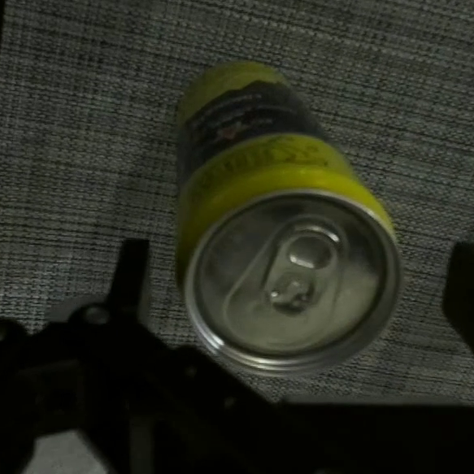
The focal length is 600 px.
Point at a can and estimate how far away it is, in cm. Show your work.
Position in the image: (258, 152)
Endpoints: (176, 218), (389, 218)
Size in the image = 389 − 176 = 213 px
True size ≈ 5.4 cm
Depth = focal length × true size ÷ size in the image = 600 × 5.4 ÷ 213 = 15.2 cm
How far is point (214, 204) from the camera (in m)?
0.147
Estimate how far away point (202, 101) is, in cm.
22.0
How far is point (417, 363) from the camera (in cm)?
33.6
